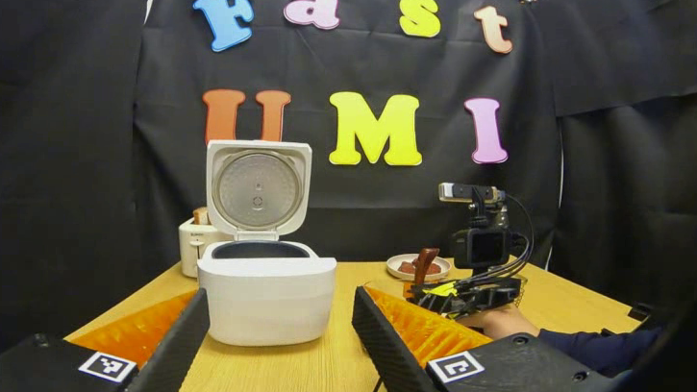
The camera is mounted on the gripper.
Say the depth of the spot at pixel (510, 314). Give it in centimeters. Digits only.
30.0
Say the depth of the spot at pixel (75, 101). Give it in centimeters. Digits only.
59.0
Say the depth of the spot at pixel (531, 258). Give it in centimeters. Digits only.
121.1
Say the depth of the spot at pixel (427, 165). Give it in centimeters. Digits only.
110.9
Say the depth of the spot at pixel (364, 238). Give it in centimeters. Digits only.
108.6
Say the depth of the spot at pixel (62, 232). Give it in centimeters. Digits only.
58.5
